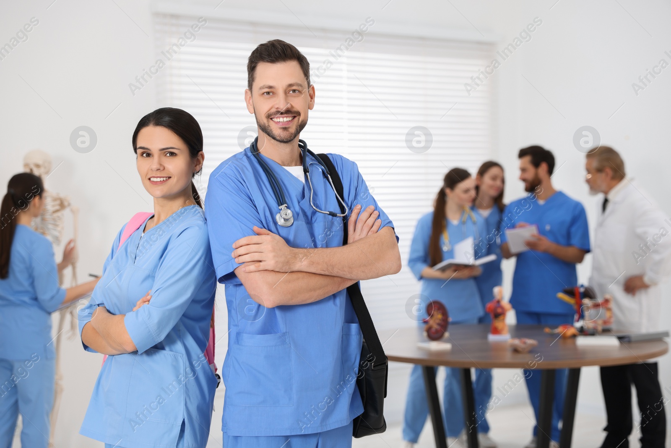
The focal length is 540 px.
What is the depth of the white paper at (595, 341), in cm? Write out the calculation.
Opposite edges: (576, 340), (619, 341)
Actual size ≈ 19.4 cm
Size in pixels = sqrt((619 - 576)^2 + (341 - 340)^2) = 43 px
Depth = focal length * actual size / size in pixels = 540 * 19.4 / 43 = 243.6 cm
